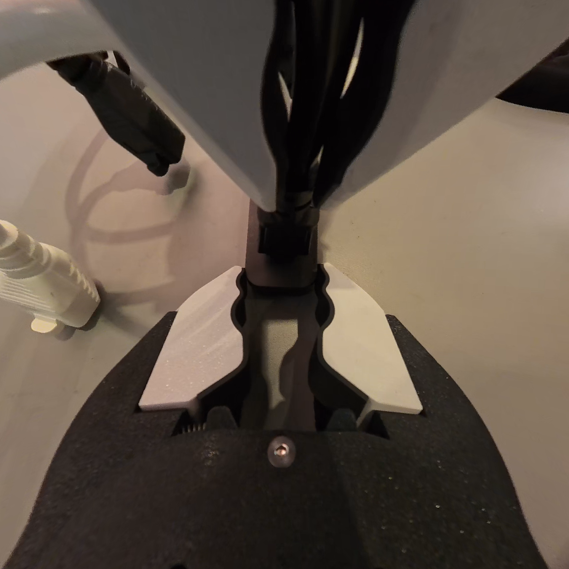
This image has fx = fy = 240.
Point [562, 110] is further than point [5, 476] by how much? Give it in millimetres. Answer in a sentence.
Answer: Measured from the camera, point [562, 110] sits behind point [5, 476] by 59 millimeters.
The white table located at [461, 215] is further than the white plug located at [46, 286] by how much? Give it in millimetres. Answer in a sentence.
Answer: Measured from the camera, the white table located at [461, 215] sits behind the white plug located at [46, 286] by 52 millimeters.
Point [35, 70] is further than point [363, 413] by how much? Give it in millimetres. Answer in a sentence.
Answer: Measured from the camera, point [35, 70] sits behind point [363, 413] by 123 millimeters.
